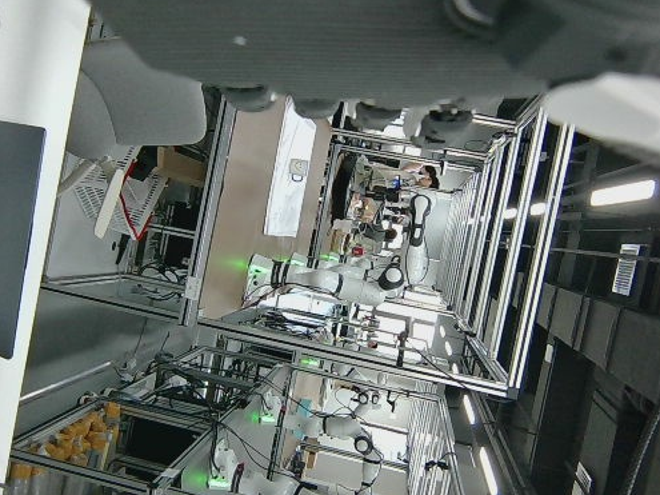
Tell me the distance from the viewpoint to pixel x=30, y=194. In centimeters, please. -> 87.2
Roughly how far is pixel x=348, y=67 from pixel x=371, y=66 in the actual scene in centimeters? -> 0.4
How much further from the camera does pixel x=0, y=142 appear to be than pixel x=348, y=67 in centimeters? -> 76.5
